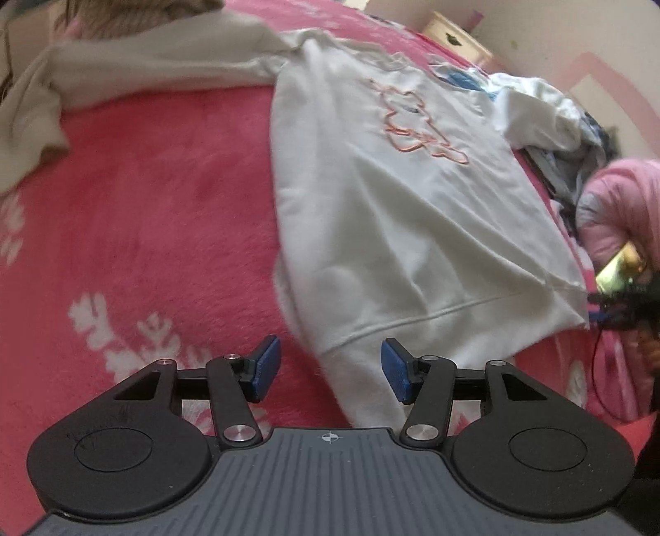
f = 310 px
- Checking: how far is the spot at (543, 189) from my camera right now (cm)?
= 53.1
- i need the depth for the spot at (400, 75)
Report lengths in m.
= 0.466
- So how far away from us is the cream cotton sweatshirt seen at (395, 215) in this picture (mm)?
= 257
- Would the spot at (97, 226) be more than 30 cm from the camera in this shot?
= No
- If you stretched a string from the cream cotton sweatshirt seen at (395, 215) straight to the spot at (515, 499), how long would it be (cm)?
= 23.8
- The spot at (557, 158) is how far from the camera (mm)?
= 560
